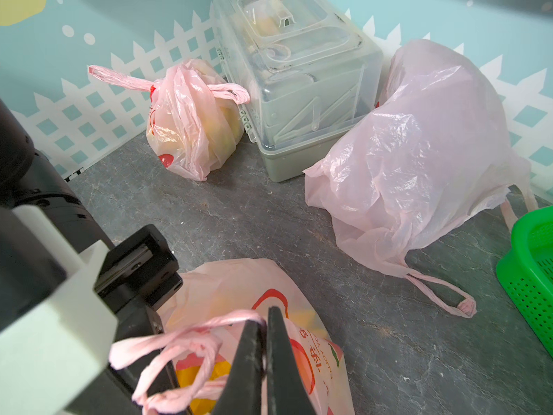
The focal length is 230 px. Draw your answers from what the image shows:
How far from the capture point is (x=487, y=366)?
34.3cm

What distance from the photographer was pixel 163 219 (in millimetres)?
475

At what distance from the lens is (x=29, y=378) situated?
48 mm

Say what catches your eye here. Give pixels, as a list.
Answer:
- handle (167,341)

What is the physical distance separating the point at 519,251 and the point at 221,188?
48.0cm

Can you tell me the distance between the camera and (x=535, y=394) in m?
0.329

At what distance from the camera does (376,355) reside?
1.152ft

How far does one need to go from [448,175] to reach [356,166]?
0.103 meters

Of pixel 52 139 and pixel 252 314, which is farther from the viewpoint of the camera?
pixel 52 139

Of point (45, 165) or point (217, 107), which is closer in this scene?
point (45, 165)

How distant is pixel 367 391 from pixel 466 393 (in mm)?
126

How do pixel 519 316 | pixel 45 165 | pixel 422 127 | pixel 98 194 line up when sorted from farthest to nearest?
pixel 98 194 → pixel 519 316 → pixel 422 127 → pixel 45 165

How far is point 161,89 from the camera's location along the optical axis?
417mm

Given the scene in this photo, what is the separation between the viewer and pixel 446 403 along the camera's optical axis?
12.81 inches

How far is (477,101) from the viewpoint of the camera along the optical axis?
30.2cm

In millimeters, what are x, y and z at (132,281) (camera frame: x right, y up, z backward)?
(-84, -40, -131)

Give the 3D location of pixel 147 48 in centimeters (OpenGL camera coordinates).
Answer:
(-34.2, 38.9, -57.8)

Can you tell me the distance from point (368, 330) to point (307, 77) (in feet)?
1.190
